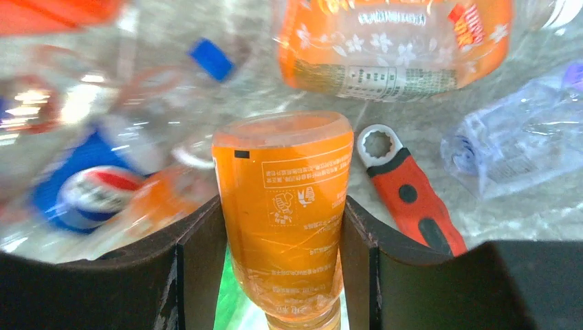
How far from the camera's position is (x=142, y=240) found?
8.8cm

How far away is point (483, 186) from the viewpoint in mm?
188

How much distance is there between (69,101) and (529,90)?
0.30 metres

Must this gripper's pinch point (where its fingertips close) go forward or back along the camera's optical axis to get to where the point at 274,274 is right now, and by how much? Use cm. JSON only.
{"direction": "back", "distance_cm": 3.1}

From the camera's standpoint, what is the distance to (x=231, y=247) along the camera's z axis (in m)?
0.13

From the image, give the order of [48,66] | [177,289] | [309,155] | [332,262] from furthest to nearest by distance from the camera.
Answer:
[48,66]
[332,262]
[309,155]
[177,289]

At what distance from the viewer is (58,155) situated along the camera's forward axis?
0.698 feet

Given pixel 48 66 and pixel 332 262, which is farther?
pixel 48 66

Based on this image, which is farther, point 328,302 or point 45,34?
point 45,34

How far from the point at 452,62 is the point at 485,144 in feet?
0.20

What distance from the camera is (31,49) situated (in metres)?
0.27

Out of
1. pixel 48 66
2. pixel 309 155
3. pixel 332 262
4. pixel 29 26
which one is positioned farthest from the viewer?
pixel 29 26

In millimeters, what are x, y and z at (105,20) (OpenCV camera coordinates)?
(-164, -122, 252)

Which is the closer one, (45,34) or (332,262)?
(332,262)

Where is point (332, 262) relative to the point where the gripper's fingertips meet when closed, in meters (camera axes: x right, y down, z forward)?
(0.020, 0.023, -0.025)

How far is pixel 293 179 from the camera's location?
10.3 cm

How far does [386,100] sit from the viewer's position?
0.20 m

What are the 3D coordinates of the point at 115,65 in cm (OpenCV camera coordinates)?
(-15.7, -8.5, 25.5)

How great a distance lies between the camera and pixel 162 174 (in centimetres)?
19.6

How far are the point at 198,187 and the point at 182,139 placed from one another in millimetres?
37

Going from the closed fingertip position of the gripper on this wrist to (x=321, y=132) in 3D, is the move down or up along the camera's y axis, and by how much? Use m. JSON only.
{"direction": "up", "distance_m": 0.030}

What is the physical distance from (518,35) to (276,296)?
0.24 m

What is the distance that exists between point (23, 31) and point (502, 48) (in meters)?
0.38

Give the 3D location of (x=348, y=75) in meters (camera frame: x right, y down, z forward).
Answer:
(0.031, -0.052, 0.176)

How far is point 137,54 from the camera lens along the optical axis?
252 millimetres

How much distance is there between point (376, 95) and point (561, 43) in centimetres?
14.5

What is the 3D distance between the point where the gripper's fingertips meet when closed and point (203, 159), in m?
0.08
